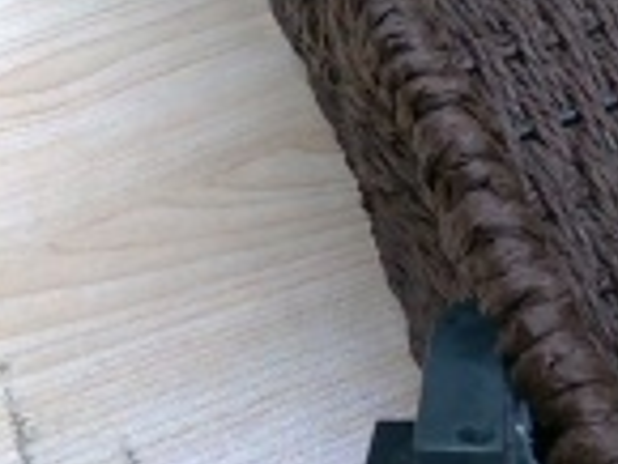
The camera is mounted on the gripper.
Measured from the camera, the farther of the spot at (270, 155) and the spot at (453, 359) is the spot at (270, 155).
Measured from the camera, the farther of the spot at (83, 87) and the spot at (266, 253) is the spot at (83, 87).
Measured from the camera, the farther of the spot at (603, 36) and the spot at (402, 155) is the spot at (603, 36).
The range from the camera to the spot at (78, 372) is 21.8 centimetres.
